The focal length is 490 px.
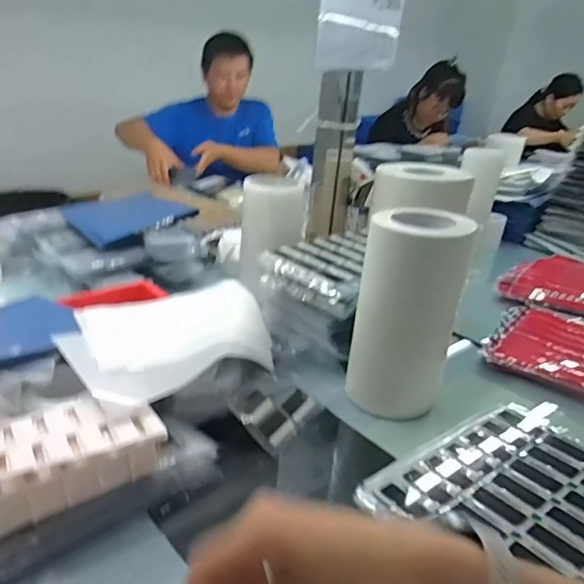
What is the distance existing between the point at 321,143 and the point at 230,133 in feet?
3.076

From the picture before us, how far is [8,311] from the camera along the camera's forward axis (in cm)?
74.1

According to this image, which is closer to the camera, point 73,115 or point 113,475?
point 113,475

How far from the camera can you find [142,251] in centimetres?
102.6

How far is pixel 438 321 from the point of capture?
0.737 metres

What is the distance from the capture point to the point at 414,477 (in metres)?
0.597

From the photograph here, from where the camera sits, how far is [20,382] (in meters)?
0.553

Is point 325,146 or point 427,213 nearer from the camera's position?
point 427,213

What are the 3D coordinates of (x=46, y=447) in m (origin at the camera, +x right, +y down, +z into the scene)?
(-0.253, 0.160, 0.465)

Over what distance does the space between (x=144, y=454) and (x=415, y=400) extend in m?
0.435

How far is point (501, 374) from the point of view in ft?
2.897

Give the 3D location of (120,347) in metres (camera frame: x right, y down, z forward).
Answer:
(-0.229, 0.074, 0.624)

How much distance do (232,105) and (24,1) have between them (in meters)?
1.204

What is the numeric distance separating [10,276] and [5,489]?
0.786 meters

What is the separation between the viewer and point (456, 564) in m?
0.269

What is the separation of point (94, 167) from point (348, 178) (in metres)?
2.005

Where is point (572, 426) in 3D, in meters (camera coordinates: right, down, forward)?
(0.401, 0.199, 0.778)

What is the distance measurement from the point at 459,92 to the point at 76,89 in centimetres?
186.7

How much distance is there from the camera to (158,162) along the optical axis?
1.660 meters

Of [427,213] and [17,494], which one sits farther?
[427,213]

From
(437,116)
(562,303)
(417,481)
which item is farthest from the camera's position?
(437,116)

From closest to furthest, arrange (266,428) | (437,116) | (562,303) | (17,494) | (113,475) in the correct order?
1. (17,494)
2. (113,475)
3. (266,428)
4. (562,303)
5. (437,116)

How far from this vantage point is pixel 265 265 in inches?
34.82
